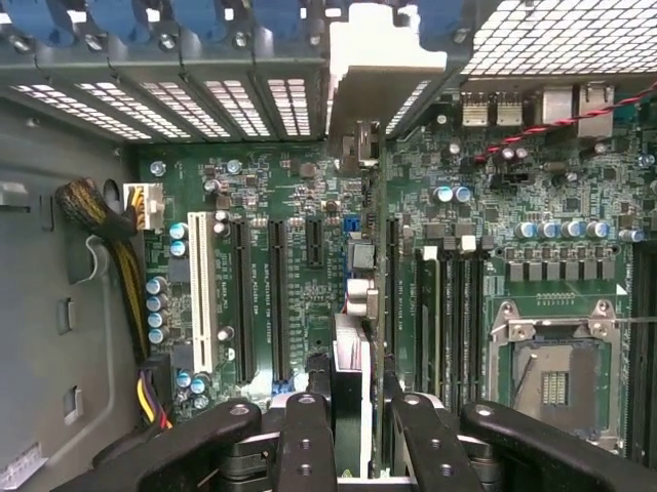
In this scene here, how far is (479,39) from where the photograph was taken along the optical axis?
14.6cm

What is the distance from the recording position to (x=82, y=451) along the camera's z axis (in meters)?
0.17

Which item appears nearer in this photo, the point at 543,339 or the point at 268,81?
the point at 268,81

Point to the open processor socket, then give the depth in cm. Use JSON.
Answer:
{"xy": [555, 373], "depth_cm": 23.0}

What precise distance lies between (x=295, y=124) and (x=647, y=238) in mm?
205

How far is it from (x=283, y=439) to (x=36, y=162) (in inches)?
5.46

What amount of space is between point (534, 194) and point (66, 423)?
0.829 feet

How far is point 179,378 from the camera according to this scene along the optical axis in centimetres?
22.1

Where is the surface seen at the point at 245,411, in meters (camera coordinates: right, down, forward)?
(-0.021, 0.041, 0.103)

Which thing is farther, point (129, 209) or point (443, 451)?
point (129, 209)

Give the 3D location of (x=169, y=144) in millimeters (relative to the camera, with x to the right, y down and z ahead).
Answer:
(-86, -58, 219)

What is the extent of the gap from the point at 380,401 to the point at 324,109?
4.44 inches

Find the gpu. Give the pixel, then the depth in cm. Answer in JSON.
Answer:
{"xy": [352, 383], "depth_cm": 12.6}

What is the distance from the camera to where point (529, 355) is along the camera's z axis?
228 mm

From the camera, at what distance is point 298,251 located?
0.735ft

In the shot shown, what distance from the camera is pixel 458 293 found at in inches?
8.79

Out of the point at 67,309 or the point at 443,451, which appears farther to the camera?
the point at 67,309

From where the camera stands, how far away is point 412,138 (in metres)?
0.22

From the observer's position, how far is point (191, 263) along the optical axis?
0.21 meters
